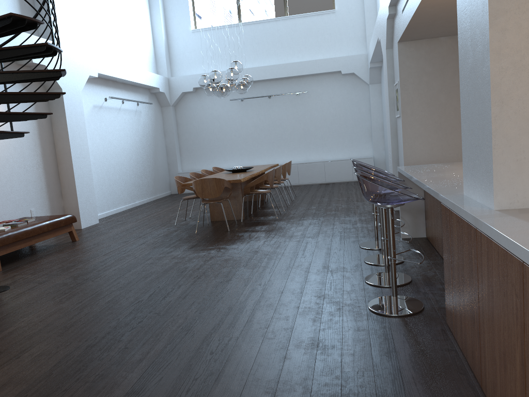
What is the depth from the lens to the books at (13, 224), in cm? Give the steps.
Opposite edges: (2, 225), (27, 223)
Physical span across the view ≈ 34.7 cm
Span in pixels = √((27 - 2)² + (225 - 223)²) = 25 px
Focal length ≈ 460 px
Depth = focal length · physical span / span in pixels = 460 · 34.7 / 25 = 638.5 cm
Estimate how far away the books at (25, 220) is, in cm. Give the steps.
Opposite edges: (17, 220), (35, 221)
Physical span across the view ≈ 26.7 cm
Span in pixels = √((35 - 17)² + (221 - 220)²) = 18 px
Depth = focal length · physical span / span in pixels = 460 · 26.7 / 18 = 682.3 cm
